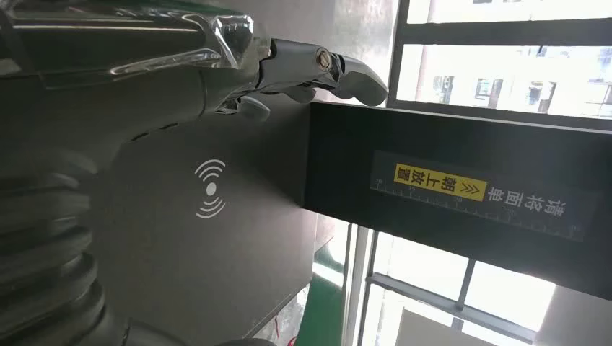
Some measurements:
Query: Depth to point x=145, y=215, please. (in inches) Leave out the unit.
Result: 8
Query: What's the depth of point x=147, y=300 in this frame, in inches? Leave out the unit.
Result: 9
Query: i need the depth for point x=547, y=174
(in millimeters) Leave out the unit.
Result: 254
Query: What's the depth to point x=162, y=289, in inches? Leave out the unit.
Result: 9
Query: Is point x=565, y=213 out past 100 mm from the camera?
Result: Yes.
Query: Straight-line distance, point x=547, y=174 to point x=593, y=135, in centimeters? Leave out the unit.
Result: 4
